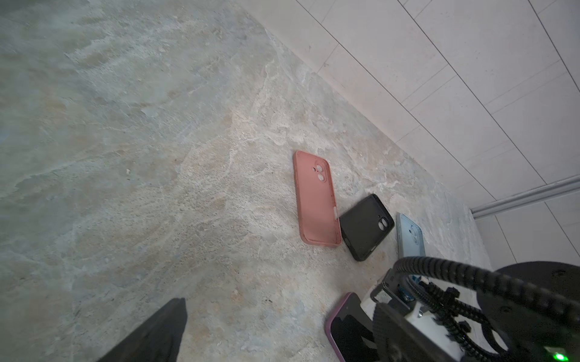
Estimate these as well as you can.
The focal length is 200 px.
<question>Which item is farther from the fingertips of the robot's gripper, the pink phone case at (319, 221) or the light blue case at (409, 234)? Answer in JSON.</question>
<answer>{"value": "light blue case"}</answer>
<question>Is the black case at (363, 235) out of reach for the gripper fingertips if they can only go 10 cm in a straight line? Answer in JSON.</question>
<answer>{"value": true}</answer>
